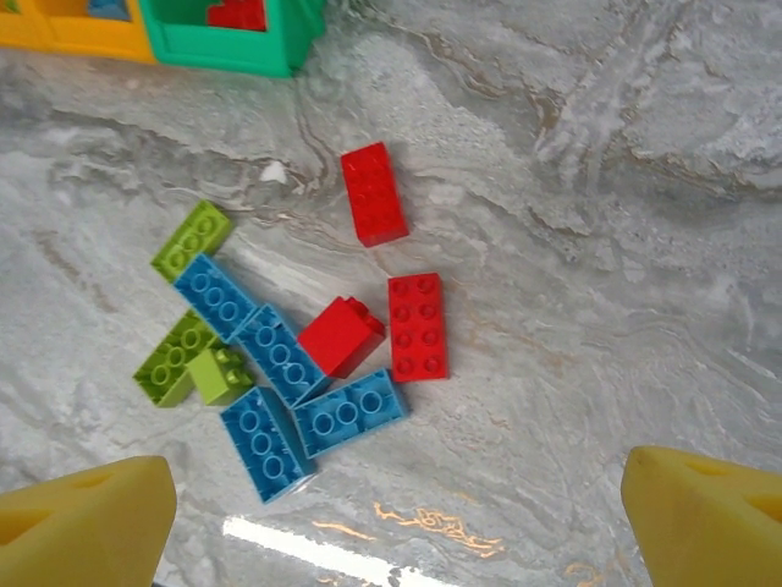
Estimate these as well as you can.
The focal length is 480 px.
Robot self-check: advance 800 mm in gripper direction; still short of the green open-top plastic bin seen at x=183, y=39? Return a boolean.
false

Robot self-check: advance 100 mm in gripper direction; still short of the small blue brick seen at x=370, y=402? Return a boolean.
true

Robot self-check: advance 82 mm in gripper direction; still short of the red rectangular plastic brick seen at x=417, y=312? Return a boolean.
true

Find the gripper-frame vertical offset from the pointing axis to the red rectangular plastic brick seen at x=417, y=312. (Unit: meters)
Go 0.061 m down.

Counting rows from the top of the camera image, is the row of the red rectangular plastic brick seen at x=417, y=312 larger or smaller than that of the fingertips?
The row number is smaller for the red rectangular plastic brick seen at x=417, y=312.

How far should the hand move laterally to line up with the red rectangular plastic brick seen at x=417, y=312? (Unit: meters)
Just about 0.014 m to the right.

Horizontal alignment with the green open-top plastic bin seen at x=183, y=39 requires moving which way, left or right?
My answer: left.

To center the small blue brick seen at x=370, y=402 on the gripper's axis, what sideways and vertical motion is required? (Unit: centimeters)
Move the gripper 1.4 cm to the left and 10.9 cm down.

